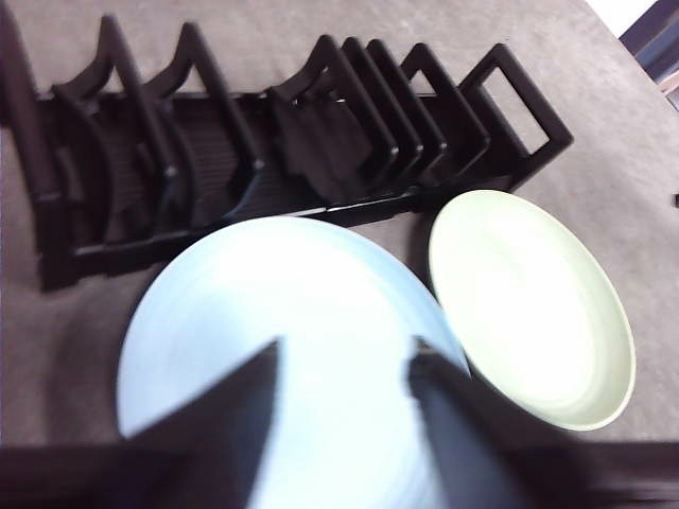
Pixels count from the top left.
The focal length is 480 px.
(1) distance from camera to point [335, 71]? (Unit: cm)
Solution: Maybe 33.5 cm.
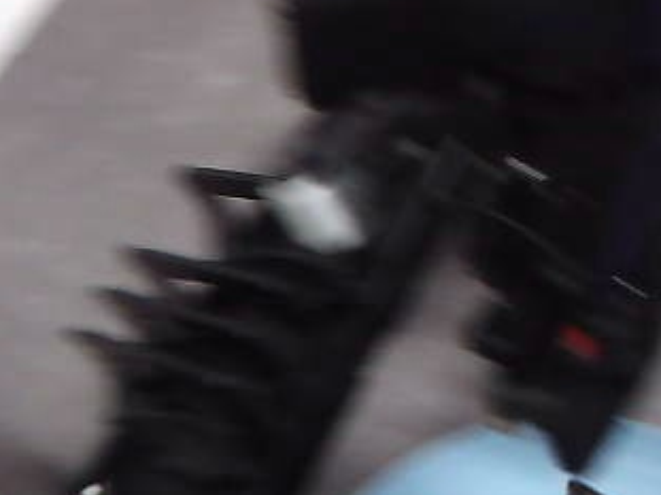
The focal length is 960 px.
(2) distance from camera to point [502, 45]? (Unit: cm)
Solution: Maybe 22.4 cm.
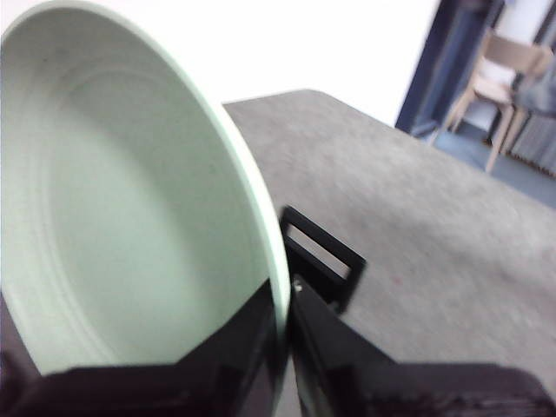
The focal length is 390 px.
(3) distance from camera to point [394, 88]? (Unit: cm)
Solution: Maybe 147.3 cm.
